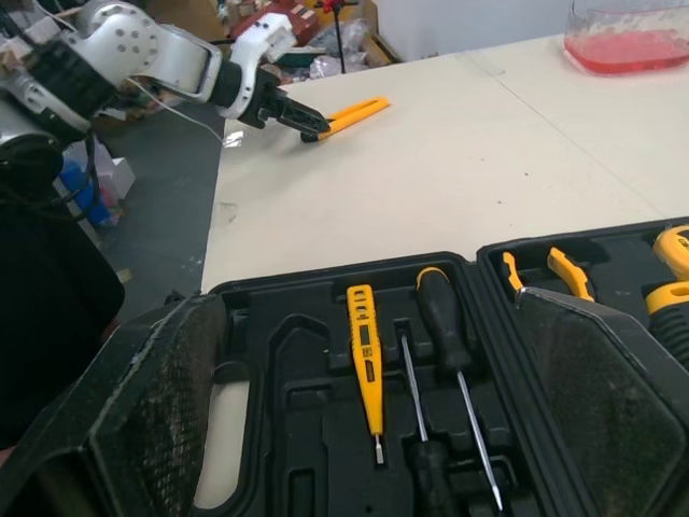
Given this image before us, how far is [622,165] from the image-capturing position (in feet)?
1.401

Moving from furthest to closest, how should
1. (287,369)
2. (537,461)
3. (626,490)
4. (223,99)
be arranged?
(223,99) > (287,369) > (537,461) > (626,490)

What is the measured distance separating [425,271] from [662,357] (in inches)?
9.31

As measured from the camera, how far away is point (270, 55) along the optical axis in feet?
1.508

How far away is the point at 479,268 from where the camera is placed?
28.9cm

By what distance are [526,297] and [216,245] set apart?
1.145ft

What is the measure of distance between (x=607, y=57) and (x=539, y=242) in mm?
459

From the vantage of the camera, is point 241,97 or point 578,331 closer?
point 578,331

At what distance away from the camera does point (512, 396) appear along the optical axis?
0.222 m

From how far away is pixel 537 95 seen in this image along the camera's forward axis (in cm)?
56.3

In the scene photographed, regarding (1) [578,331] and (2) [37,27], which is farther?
(2) [37,27]

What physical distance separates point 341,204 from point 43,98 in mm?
269

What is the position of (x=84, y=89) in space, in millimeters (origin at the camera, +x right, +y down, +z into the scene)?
(-221, -146, 352)

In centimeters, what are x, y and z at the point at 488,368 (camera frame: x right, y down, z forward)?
(8.1, 6.1, 24.0)

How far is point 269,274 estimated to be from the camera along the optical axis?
1.204 feet

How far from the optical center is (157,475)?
6.1 centimetres

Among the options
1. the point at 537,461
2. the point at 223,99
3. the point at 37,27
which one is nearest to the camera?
the point at 537,461

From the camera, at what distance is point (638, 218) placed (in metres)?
0.364

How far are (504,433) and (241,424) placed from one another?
150 millimetres

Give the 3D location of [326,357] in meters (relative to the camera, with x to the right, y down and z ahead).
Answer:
(-0.012, 0.061, 0.272)

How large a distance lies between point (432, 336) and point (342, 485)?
0.330 feet

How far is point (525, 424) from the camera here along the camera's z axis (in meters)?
0.211

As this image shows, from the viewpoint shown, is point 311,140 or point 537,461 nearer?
point 537,461
